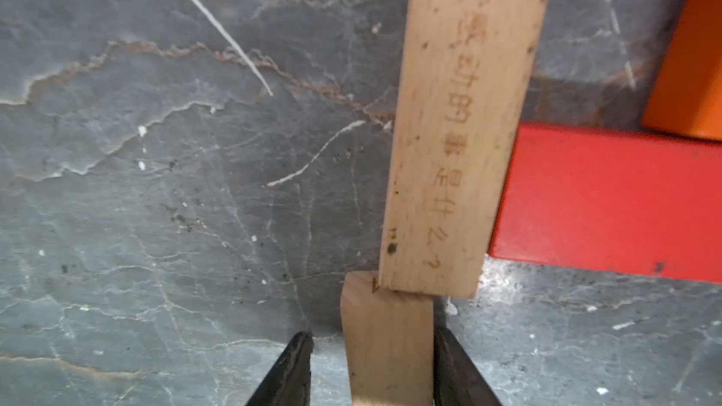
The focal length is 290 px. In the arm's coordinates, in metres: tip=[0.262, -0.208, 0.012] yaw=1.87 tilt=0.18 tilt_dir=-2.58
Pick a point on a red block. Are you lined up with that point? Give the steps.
Red block: at (628, 202)
Going straight down, the gripper lands at: (370, 353)
Error right in the image ≈ 0.057 m
Error up in the image ≈ 0.056 m
Image right, in the arm's axes = (cos(yaw), sin(yaw)) = (cos(1.87), sin(1.87)) = (-0.295, 0.956)
Image up, in the arm's axes = (-sin(yaw), cos(yaw)) = (-0.956, -0.295)
Move = error right · image right + error up · image up = 0.057 · (-0.295, 0.956) + 0.056 · (-0.956, -0.295) = (-0.070, 0.038) m
New position = tip + move = (0.262, -0.208) + (-0.070, 0.038) = (0.192, -0.170) m
Distance to move = √((-0.070)² + 0.038²) = 0.080 m
Lined up (within 0.02 m)? 0.080 ≥ 0.02, so no
